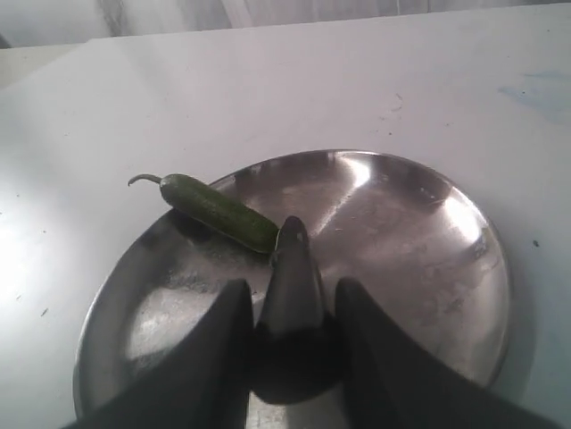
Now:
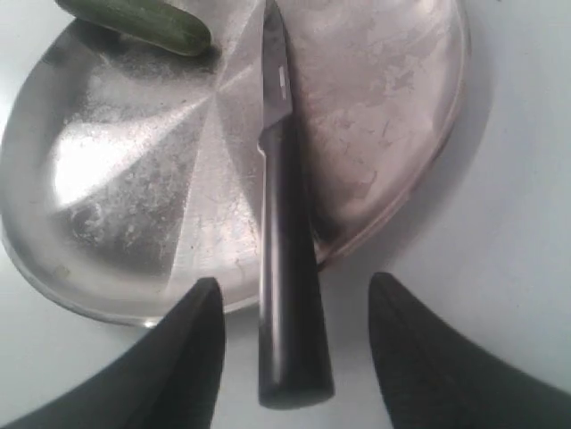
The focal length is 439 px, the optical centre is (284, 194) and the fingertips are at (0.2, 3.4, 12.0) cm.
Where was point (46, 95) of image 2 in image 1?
[135, 272]
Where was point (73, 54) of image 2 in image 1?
[165, 238]
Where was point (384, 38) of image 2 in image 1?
[435, 263]
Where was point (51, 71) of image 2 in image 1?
[143, 252]
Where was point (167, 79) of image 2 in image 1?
[241, 270]
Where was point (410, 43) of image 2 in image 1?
[459, 272]
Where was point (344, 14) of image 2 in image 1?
[400, 236]
